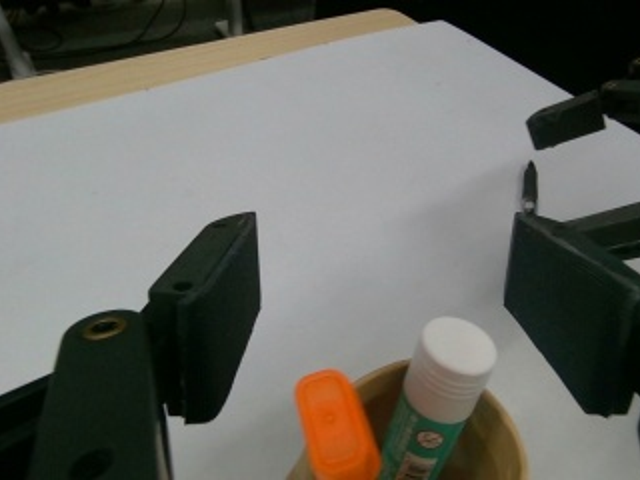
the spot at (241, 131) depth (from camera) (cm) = 37.8
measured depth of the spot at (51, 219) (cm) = 30.1
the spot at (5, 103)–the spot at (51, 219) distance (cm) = 18.1
